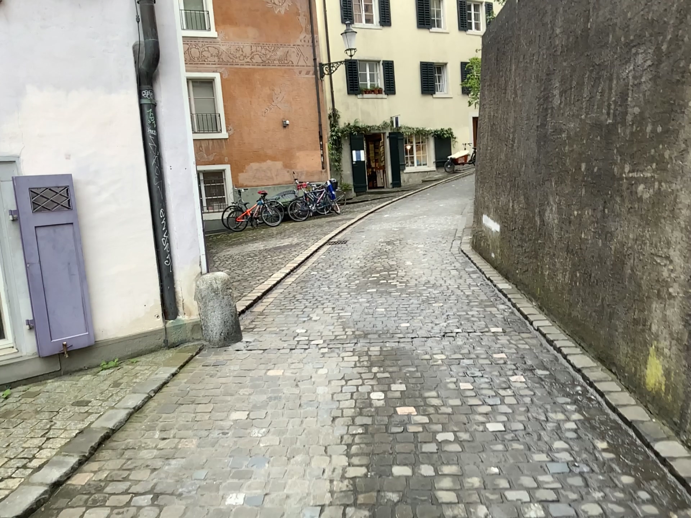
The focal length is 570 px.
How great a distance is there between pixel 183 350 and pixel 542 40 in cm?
386

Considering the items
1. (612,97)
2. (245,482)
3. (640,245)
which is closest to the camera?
(245,482)

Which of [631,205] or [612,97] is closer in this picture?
[631,205]

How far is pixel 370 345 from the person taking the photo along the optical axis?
4281 millimetres

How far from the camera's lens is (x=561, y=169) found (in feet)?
14.2

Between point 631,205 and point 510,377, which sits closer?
point 631,205

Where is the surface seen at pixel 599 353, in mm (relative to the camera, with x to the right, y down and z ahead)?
(1619, 588, 3586)

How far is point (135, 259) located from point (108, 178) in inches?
23.4

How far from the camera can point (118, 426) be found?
122 inches

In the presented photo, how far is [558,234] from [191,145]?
2.88m

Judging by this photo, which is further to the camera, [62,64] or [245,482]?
[62,64]

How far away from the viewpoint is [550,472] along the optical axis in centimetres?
253

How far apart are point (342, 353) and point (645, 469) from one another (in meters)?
2.11

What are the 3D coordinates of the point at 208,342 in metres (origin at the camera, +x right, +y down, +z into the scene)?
(-0.99, 0.63, 4.33)

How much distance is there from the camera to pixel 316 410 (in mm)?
3258

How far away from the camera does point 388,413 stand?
3186 millimetres

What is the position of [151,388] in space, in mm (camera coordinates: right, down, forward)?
(-1168, 801, 3561)

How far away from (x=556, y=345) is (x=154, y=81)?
3.45 m

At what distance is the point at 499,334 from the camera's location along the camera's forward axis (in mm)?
4375

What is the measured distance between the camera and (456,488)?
2455 millimetres

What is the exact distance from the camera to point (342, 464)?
2688mm

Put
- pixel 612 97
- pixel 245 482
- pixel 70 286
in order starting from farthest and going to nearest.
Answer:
1. pixel 70 286
2. pixel 612 97
3. pixel 245 482

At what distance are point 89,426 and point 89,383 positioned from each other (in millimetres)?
650
